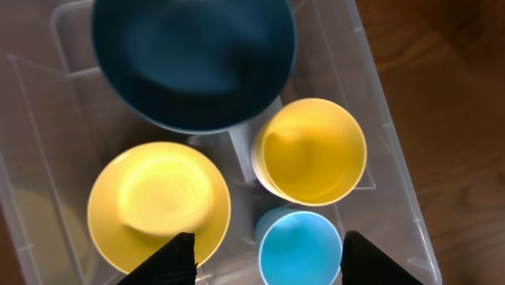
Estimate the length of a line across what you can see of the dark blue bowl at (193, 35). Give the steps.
Actual span ≈ 16.1 cm
Opposite edges: (97, 55), (294, 55)
Apparent span = 294 - 97 = 197 px
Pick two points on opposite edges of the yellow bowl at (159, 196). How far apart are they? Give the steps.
Actual span ≈ 11.9 cm
Opposite edges: (88, 213), (228, 198)
Apparent span = √((228 - 88)² + (213 - 198)²) = 141 px
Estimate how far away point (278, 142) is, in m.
0.29
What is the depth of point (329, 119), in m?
0.24
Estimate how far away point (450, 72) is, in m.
0.41
